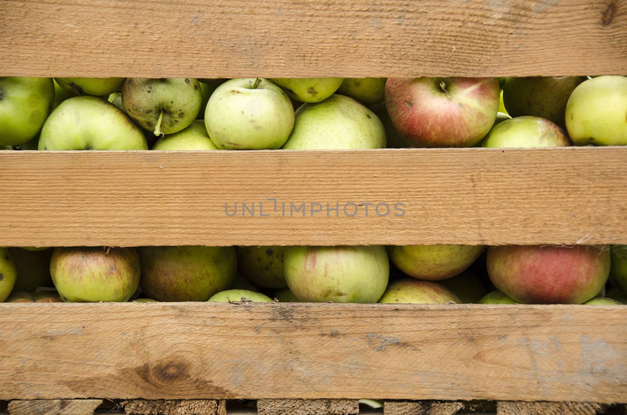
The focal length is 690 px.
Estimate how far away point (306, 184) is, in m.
0.443
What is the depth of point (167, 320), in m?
0.452
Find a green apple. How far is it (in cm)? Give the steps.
Location: (90, 127)
Edges: (44, 124), (143, 133)
Span in pixels = √((143 - 44)² + (133 - 124)²) = 99 px
True span ≈ 6.9 cm
Depth = focal length × true span / span in pixels = 690 × 6.9 / 99 = 48.1 cm
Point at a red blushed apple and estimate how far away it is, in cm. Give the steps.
Location: (549, 273)
Edges: (488, 271), (608, 274)
Span in pixels = √((608 - 488)² + (274 - 271)²) = 120 px
True span ≈ 8.0 cm
Depth = focal length × true span / span in pixels = 690 × 8.0 / 120 = 46.0 cm
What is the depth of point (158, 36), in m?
0.440
